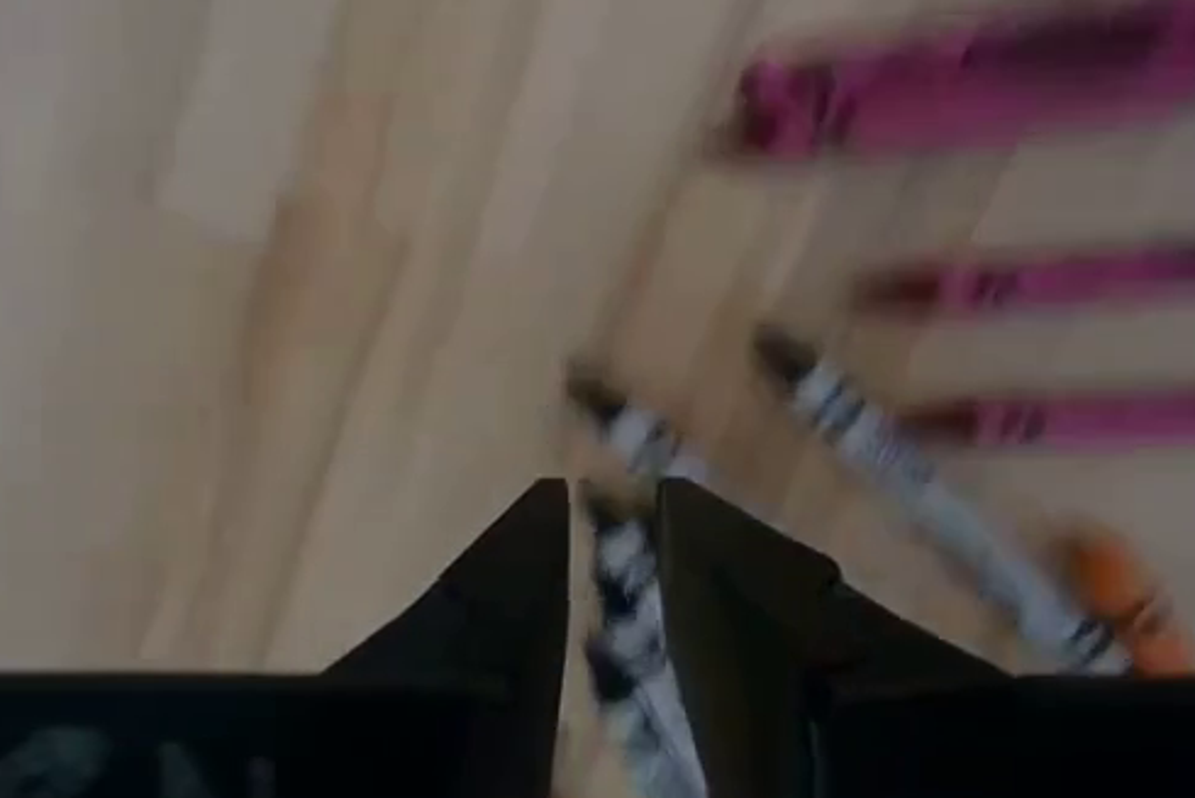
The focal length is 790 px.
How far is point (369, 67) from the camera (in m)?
0.138
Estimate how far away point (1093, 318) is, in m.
0.134
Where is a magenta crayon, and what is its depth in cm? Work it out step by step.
Pixel: (1093, 62)
Edge pixels: (1010, 12), (1031, 130)
Span in pixels = sqrt((1031 - 1010)**2 + (130 - 12)**2) = 120 px
Actual span ~ 1.9 cm
Distance = focal length * actual span / span in pixels = 790 * 1.9 / 120 = 12.5 cm
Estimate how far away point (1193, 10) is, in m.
0.119
